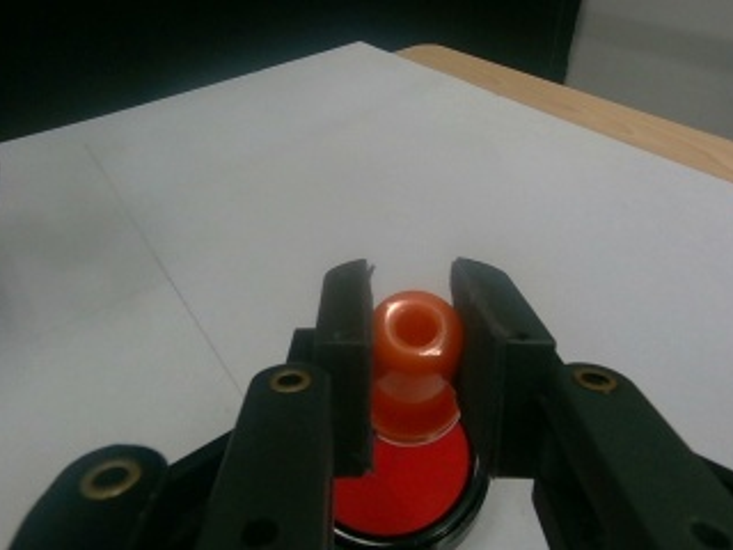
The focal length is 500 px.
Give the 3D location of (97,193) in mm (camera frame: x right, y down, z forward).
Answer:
(-177, -53, 326)

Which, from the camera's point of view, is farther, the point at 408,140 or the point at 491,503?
the point at 408,140

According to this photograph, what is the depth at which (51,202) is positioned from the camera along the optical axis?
0.32 metres

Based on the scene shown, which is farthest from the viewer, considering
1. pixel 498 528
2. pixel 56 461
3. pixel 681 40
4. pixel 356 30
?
pixel 681 40

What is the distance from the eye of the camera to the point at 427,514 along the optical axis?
150 mm

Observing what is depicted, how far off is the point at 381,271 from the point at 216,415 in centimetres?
10.5

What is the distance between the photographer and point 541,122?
14.47 inches

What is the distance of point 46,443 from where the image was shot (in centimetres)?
19.0

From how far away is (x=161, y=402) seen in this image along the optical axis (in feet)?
0.66

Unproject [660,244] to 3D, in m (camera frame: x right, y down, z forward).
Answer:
(0.154, -0.016, 0.258)

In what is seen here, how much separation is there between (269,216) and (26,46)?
30.3 cm

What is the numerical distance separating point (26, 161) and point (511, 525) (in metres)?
0.40

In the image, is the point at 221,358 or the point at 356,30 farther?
the point at 356,30

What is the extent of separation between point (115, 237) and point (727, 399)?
1.013 ft

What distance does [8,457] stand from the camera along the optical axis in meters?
0.19

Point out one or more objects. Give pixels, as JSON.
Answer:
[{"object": "small orange bottle", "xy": [415, 354]}]

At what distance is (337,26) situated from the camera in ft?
2.10

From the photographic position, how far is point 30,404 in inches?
8.03
